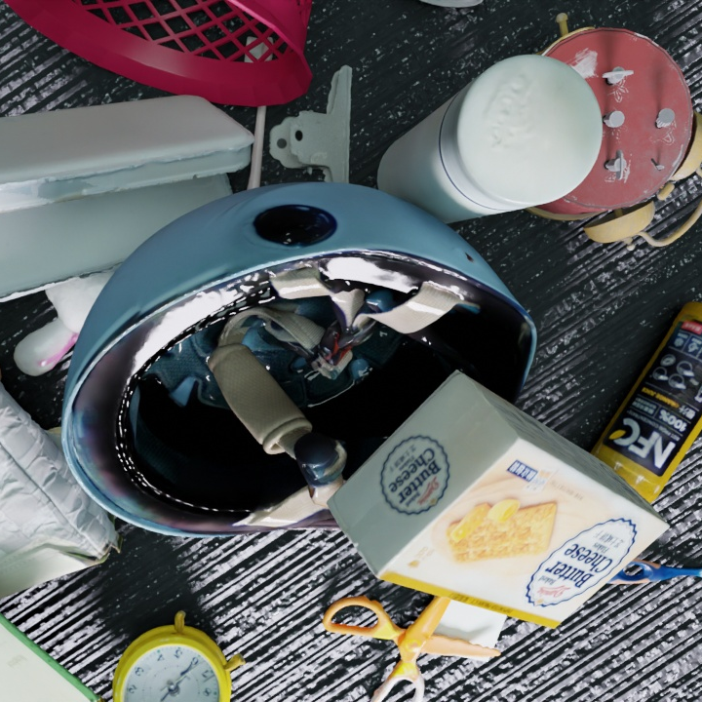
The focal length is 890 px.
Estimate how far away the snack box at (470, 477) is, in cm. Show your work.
Endpoints: (400, 425), (582, 604)
True span ≈ 14.8 cm
Apparent span = √((582 - 400)² + (604 - 425)²) = 255 px
Depth = focal length × true span / apparent span = 890 × 14.8 / 255 = 51.7 cm
